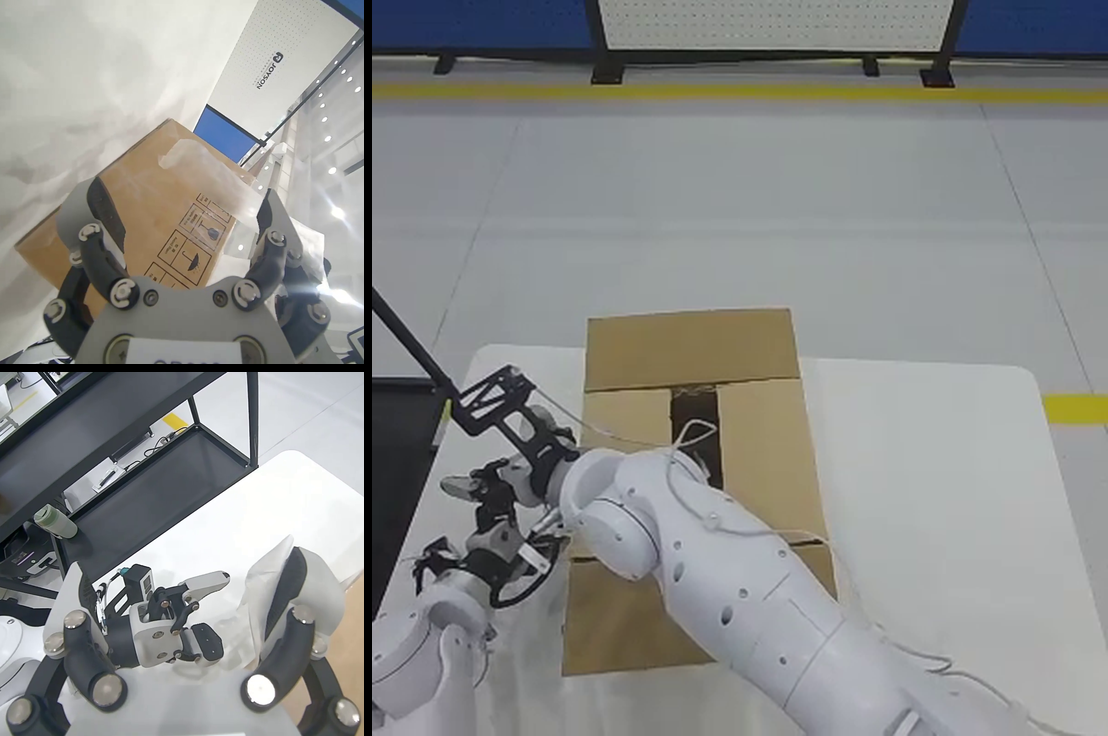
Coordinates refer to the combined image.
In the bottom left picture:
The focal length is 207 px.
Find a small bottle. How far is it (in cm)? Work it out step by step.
Location: (54, 521)
Opposite edges: (49, 532), (63, 513)
Apparent size = sqrt((63 - 49)^2 + (532 - 513)^2) = 24 px
Real size ≈ 8.1 cm
Depth = focal length * real size / apparent size = 207 * 8.1 / 24 = 69.9 cm
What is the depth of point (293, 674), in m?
0.066
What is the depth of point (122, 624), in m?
0.216
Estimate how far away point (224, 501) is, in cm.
43.4
